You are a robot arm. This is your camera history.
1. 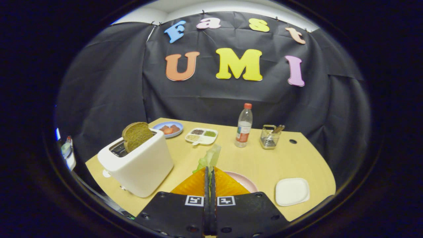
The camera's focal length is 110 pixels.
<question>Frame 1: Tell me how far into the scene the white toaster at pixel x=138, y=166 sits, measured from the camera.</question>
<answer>Around 16.9 centimetres.</answer>
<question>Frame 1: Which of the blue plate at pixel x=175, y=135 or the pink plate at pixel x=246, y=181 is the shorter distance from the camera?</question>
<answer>The pink plate.</answer>
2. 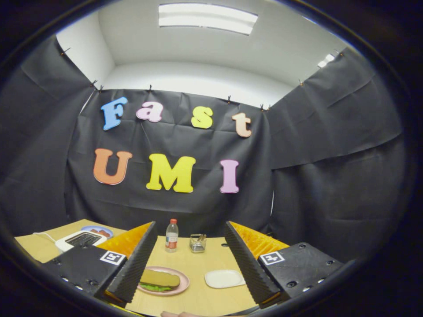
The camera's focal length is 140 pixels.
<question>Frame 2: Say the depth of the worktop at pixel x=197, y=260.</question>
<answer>Around 52.3 centimetres.</answer>
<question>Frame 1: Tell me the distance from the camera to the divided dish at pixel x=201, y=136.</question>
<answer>Around 56.5 centimetres.</answer>
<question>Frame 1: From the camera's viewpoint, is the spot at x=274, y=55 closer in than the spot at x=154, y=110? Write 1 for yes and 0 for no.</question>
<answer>1</answer>
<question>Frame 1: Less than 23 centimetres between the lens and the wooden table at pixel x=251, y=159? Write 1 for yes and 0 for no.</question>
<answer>0</answer>
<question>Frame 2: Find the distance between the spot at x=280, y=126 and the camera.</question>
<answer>Around 121.8 centimetres.</answer>
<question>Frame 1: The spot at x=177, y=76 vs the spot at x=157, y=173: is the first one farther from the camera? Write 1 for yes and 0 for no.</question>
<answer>1</answer>
